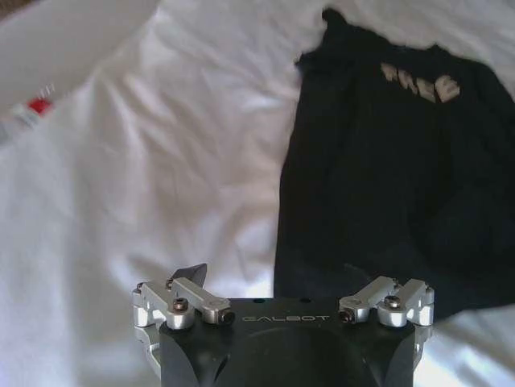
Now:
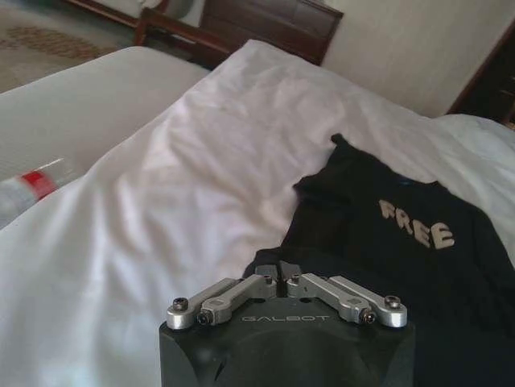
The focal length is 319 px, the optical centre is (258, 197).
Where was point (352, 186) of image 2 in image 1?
[352, 55]
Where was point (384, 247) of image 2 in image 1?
[392, 103]
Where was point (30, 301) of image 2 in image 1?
[87, 165]
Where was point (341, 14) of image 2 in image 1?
out of view
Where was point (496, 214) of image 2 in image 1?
[499, 67]
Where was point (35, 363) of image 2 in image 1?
[109, 205]
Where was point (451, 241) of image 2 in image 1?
[457, 91]
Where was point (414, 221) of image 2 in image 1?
[418, 79]
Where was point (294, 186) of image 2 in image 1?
[295, 64]
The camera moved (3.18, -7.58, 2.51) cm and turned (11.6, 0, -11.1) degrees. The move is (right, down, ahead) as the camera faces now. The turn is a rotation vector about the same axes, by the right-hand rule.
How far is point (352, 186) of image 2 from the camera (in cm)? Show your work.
Same point in image 1: (352, 55)
Lens distortion: small
With the camera's turn undone = (352, 55) rotated by (-11.6, 0, 11.1) degrees = (364, 145)
Shift in y = 145 - 186 = -41 px
Pixels from centre = 145 - 197 = -52 px
Depth = (focal length * move down - pixels from centre * move ahead) / shift = (319 * (-7.58) - (-52) * 2.51) / (-41) = (-2418.02 - (-130.52)) / (-41) = -2287.5 / (-41) = 55.8 cm
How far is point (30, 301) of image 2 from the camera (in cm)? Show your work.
Same point in image 1: (87, 165)
Lens distortion: small
With the camera's turn undone = (87, 165) rotated by (-11.6, 0, 11.1) degrees = (92, 197)
Shift in y = 197 - 301 = -104 px
Pixels from centre = 197 - 197 = 0 px
Depth = (focal length * move down - pixels from centre * move ahead) / shift = (319 * (-7.58) - 0 * 2.51) / (-104) = (-2418.02 - 0) / (-104) = -2418.02 / (-104) = 23.3 cm
